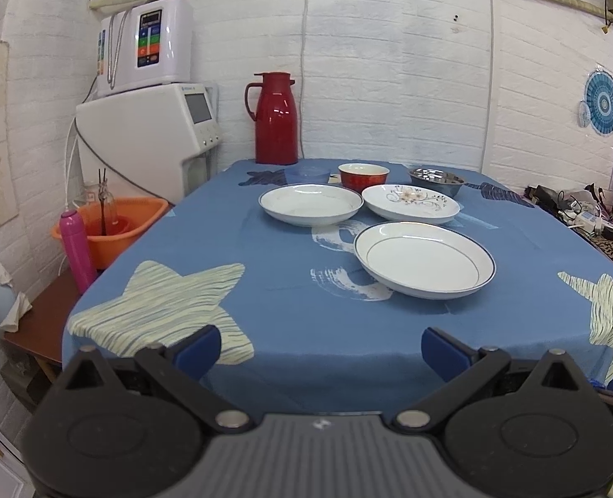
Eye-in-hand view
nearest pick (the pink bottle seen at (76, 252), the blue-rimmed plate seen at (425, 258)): the blue-rimmed plate
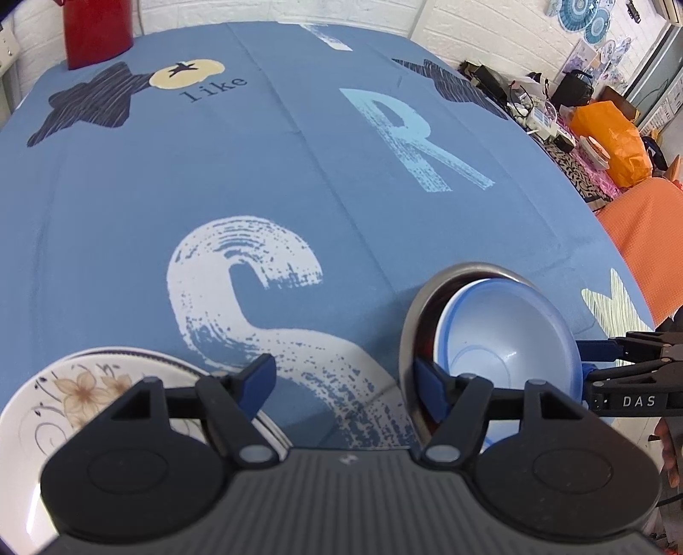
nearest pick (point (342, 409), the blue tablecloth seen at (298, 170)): point (342, 409)
